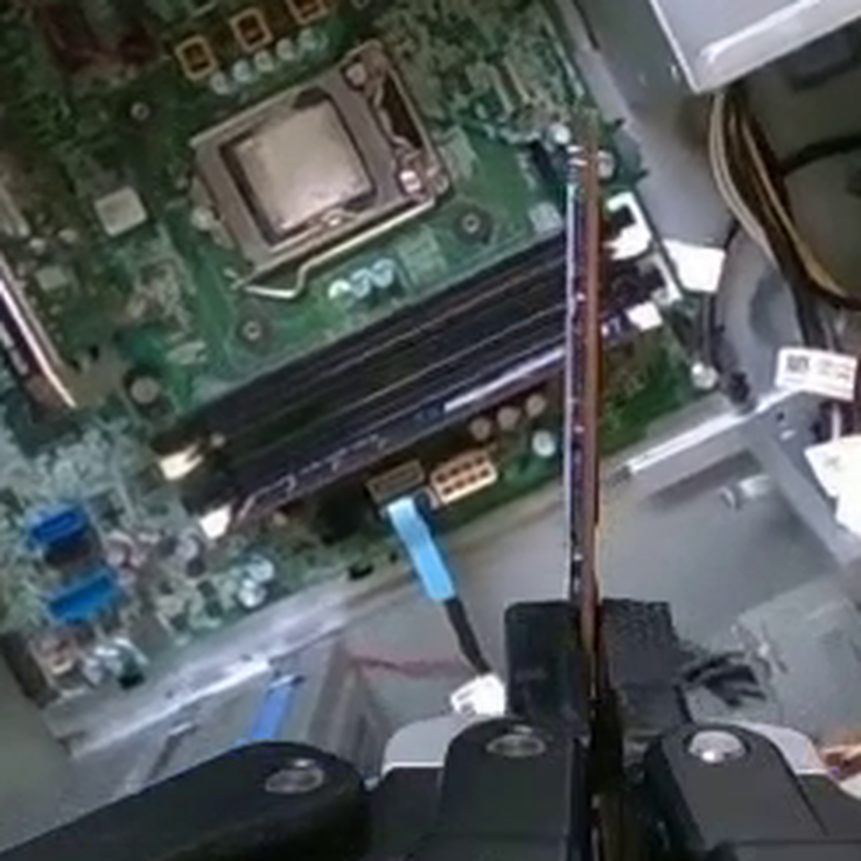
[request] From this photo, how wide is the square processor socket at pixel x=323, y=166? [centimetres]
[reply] 6.8
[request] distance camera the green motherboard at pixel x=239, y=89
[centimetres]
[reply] 41.8
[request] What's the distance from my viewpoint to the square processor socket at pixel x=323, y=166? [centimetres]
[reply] 41.7
